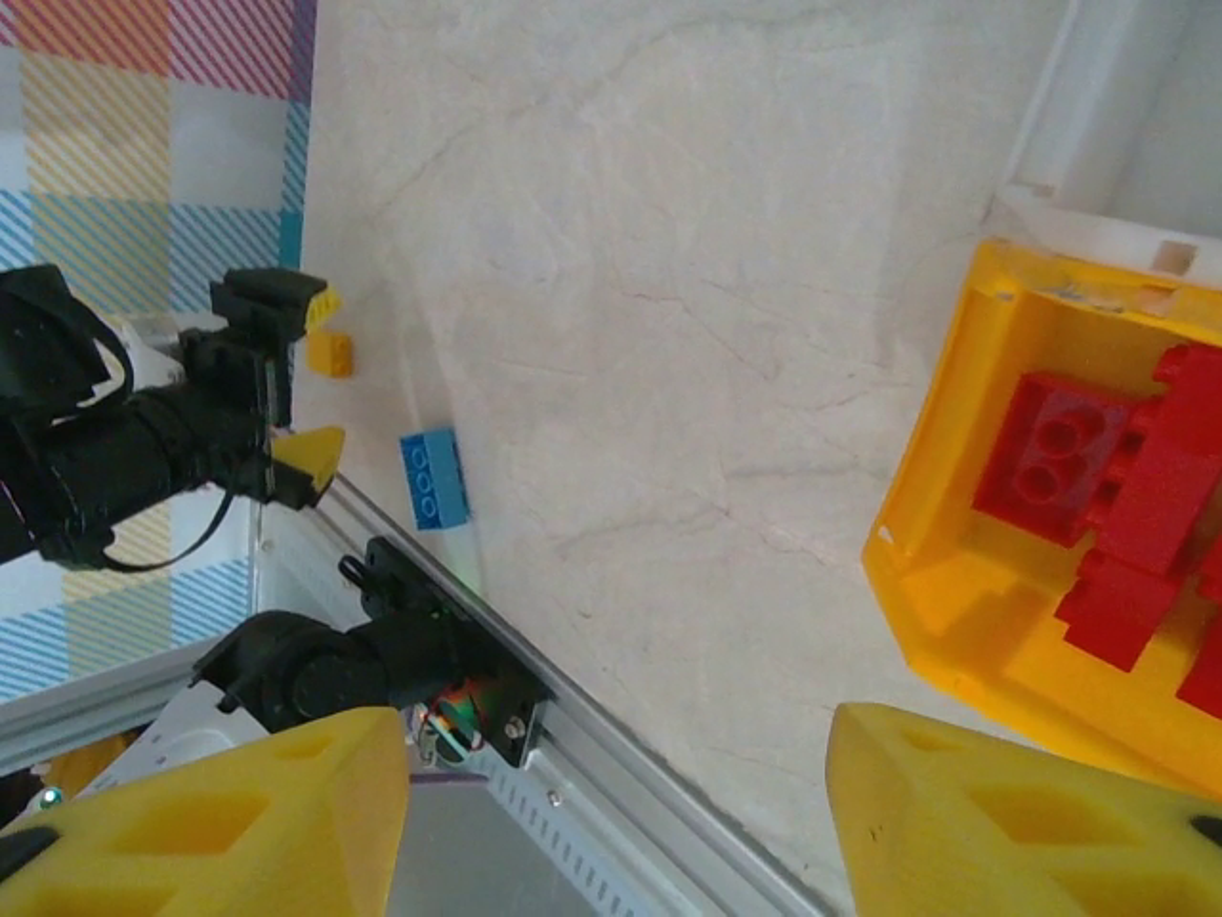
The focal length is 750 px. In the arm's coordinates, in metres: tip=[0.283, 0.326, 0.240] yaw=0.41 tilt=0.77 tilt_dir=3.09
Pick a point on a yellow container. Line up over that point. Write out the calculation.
Yellow container: at (969, 587)
Going straight down, the gripper lands at: (1020, 495)
Offset right in the image ≈ -0.014 m
Offset up in the image ≈ -0.033 m
Image right, in the arm's axes = (cos(yaw), sin(yaw)) = (cos(0.41), sin(0.41)) = (0.917, 0.399)
Image up, in the arm's axes = (-sin(yaw), cos(yaw)) = (-0.399, 0.917)
Move = offset right × image right + offset up × image up = -0.014 × (0.917, 0.399) + (-0.033) × (-0.399, 0.917) = (0.000, -0.036) m
Target = tip + move = (0.283, 0.326) + (0.000, -0.036) = (0.283, 0.290) m
Length of the move = √(0.000² + (-0.036)²) = 0.036 m
Lined up before the move (within 0.02 m)? 0.036 ≥ 0.02, so no
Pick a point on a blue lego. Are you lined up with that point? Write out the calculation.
Blue lego: at (430, 453)
Going straight down, the gripper lands at: (1020, 495)
Offset right in the image ≈ -0.337 m
Offset up in the image ≈ -0.014 m, after correcting for the viewing angle (in raw pixels, the point is above the landing spot)
Image right, in the arm's axes = (cos(yaw), sin(yaw)) = (cos(0.41), sin(0.41)) = (0.917, 0.399)
Image up, in the arm's axes = (-sin(yaw), cos(yaw)) = (-0.399, 0.917)
Move = offset right × image right + offset up × image up = -0.337 × (0.917, 0.399) + (-0.014) × (-0.399, 0.917) = (-0.303, -0.147) m
Target = tip + move = (0.283, 0.326) + (-0.303, -0.147) = (-0.020, 0.179) m
Length of the move = √((-0.303)² + (-0.147)²) = 0.337 m
Lined up (within 0.02 m)? 0.337 ≥ 0.02, so no
